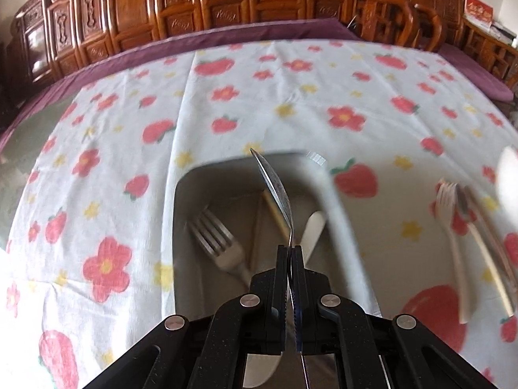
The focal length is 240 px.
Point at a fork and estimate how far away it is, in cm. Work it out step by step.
Pixel: (221, 245)
Opposite edges: (212, 260), (236, 240)
Apparent span = √((236 - 212)² + (260 - 240)²) = 31 px
Actual span ≈ 2.7 cm
Depth = focal length · actual span / apparent span = 240 · 2.7 / 31 = 20.9 cm
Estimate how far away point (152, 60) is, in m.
0.690
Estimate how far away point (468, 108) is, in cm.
37.3
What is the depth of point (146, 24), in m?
0.781
